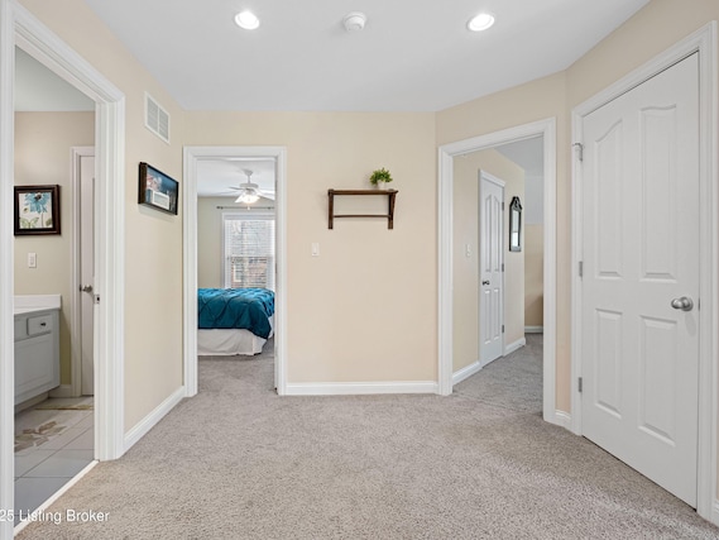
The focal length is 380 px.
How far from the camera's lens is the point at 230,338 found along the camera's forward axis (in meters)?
4.57

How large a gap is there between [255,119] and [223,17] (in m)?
1.20

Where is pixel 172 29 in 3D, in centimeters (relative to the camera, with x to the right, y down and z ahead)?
(-102, -132, 212)

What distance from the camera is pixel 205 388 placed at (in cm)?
339

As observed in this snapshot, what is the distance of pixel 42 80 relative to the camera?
262 cm

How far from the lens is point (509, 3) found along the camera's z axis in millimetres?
1835

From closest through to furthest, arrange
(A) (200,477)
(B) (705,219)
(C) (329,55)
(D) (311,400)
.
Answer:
1. (B) (705,219)
2. (A) (200,477)
3. (C) (329,55)
4. (D) (311,400)

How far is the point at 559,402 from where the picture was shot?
2.53 m

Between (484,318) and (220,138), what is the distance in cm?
307

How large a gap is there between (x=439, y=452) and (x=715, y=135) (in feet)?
6.63

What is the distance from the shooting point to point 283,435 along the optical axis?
2441mm

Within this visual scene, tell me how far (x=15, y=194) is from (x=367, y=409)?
10.8 feet

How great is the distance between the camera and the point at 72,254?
3.19m

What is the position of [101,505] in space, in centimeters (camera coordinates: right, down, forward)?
(-116, 106, 176)

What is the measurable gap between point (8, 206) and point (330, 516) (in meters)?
1.75

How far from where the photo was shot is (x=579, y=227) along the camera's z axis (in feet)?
7.68

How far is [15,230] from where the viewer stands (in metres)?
3.14

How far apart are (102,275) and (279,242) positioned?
1.30 meters

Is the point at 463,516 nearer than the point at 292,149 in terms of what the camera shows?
Yes

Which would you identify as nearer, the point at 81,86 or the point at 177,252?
the point at 81,86

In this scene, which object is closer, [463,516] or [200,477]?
[463,516]

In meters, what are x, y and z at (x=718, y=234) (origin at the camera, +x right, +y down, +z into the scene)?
(1.50, -0.15, 1.53)

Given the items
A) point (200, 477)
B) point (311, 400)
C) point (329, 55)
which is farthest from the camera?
point (311, 400)
